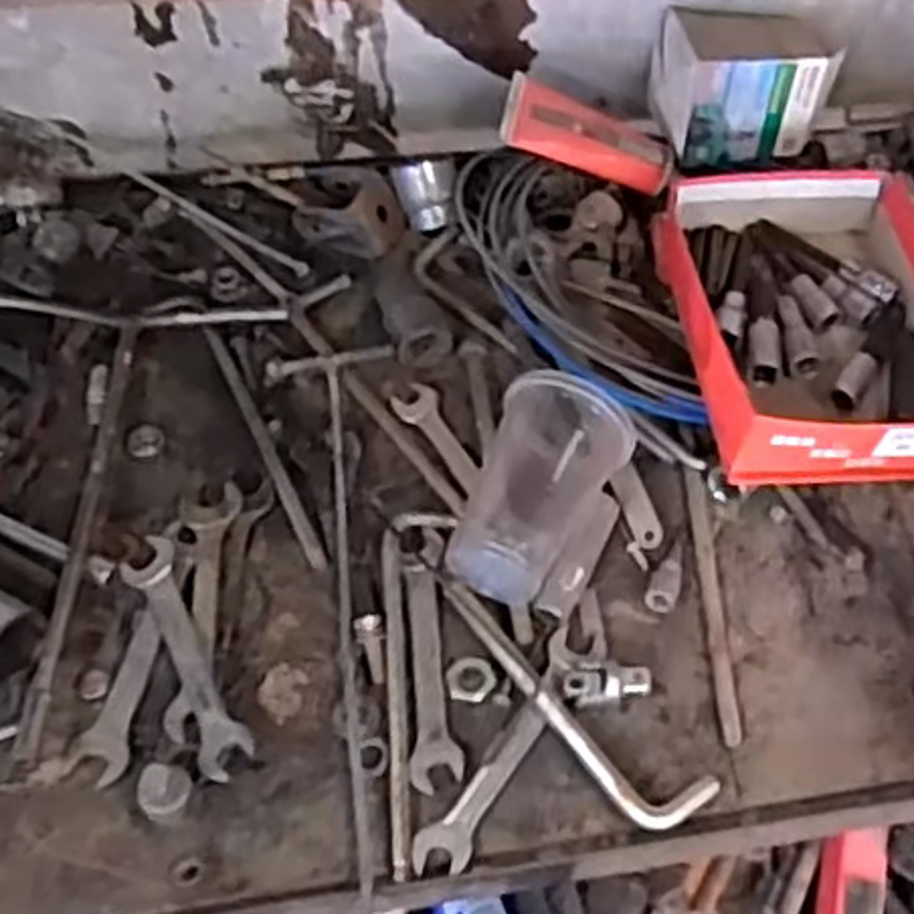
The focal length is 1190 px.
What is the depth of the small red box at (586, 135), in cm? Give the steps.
Edges: (506, 105), (669, 181)
Physical size ~ 12.3 cm
Size in pixels = sqrt((669 - 506)**2 + (181 - 105)**2) = 180 px
Distance = focal length * physical size / size in pixels = 1190 * 12.3 / 180 = 81.3 cm
